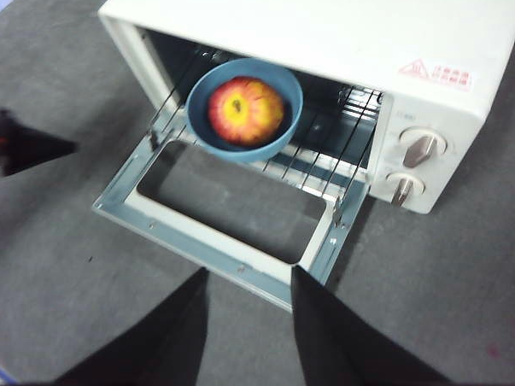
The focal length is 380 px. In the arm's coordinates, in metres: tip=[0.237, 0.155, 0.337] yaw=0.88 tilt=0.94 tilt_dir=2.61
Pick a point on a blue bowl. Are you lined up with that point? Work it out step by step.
Blue bowl: pixel (280, 78)
Where the gripper would land, going straight down: (312, 378)
Gap right in the image ≈ -0.002 m
Gap up in the image ≈ 0.247 m
Image right, in the arm's axes = (cos(yaw), sin(yaw)) = (cos(0.88), sin(0.88)) = (0.637, 0.771)
Image up, in the arm's axes = (-sin(yaw), cos(yaw)) = (-0.771, 0.637)
Move = gap right × image right + gap up × image up = -0.002 × (0.637, 0.771) + 0.247 × (-0.771, 0.637) = (-0.192, 0.156) m
Goal = tip + move = (0.237, 0.155) + (-0.192, 0.156) = (0.045, 0.311) m
Length of the move = √((-0.192)² + 0.156²) = 0.247 m
Lined up (within 0.02 m)? 0.247 ≥ 0.02, so no
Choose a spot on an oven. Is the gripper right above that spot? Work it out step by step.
Oven: pixel (398, 68)
Where the gripper would land, going straight down: (312, 378)
Gap right in the image ≈ 0.090 m
Gap up in the image ≈ 0.189 m
Image right, in the arm's axes = (cos(yaw), sin(yaw)) = (cos(0.88), sin(0.88)) = (0.637, 0.771)
Image up, in the arm's axes = (-sin(yaw), cos(yaw)) = (-0.771, 0.637)
Move = gap right × image right + gap up × image up = 0.090 × (0.637, 0.771) + 0.189 × (-0.771, 0.637) = (-0.088, 0.190) m
Goal = tip + move = (0.237, 0.155) + (-0.088, 0.190) = (0.149, 0.345) m
Length of the move = √((-0.088)² + 0.190²) = 0.209 m
Lined up (within 0.02 m)? 0.209 ≥ 0.02, so no
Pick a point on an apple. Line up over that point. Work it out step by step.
Apple: pixel (244, 106)
Where the gripper would land, going straight down: (312, 378)
Gap right in the image ≈ -0.038 m
Gap up in the image ≈ 0.218 m
Image right, in the arm's axes = (cos(yaw), sin(yaw)) = (cos(0.88), sin(0.88)) = (0.637, 0.771)
Image up, in the arm's axes = (-sin(yaw), cos(yaw)) = (-0.771, 0.637)
Move = gap right × image right + gap up × image up = -0.038 × (0.637, 0.771) + 0.218 × (-0.771, 0.637) = (-0.192, 0.110) m
Goal = tip + move = (0.237, 0.155) + (-0.192, 0.110) = (0.045, 0.265) m
Length of the move = √((-0.192)² + 0.110²) = 0.221 m
Lined up before the move (within 0.02 m)? 0.221 ≥ 0.02, so no
